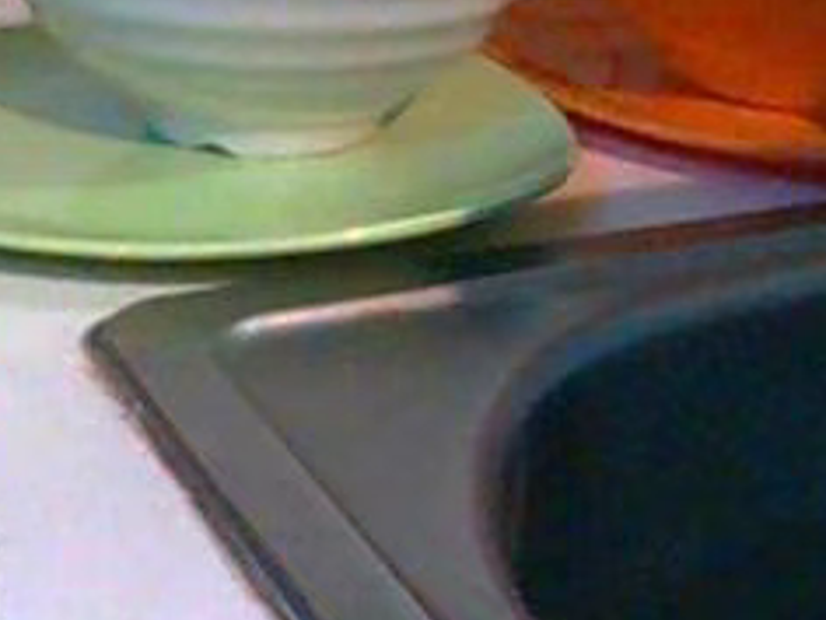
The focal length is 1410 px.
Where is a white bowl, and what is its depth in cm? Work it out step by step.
Location: (253, 43)
Endpoints: (39, 18), (501, 5)
Size in the image = √((501 − 39)² + (18 − 5)²) = 462 px
True size ≈ 12.0 cm
Depth = focal length × true size / size in the image = 1410 × 12.0 / 462 = 36.6 cm
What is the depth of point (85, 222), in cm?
34.7
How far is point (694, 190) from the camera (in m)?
0.391
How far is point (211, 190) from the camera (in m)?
0.366
